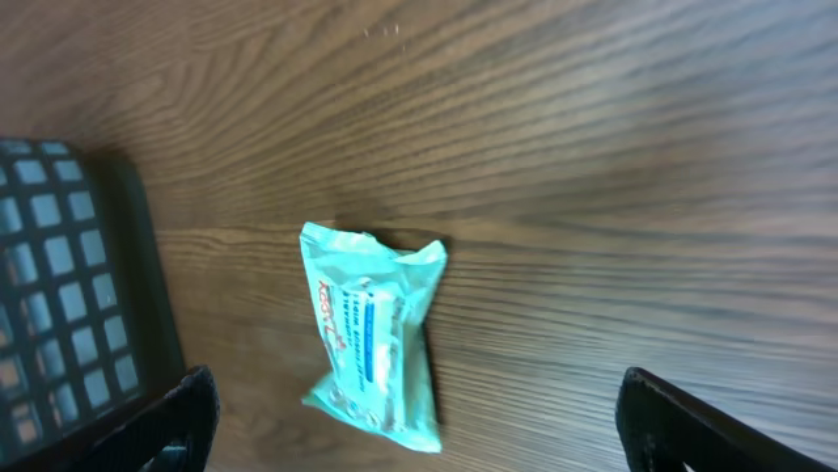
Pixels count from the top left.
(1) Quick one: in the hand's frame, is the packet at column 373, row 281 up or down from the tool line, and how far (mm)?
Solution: 41 down
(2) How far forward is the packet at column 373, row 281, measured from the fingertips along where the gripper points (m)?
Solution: 0.116
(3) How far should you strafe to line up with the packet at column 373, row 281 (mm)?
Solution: 22 left
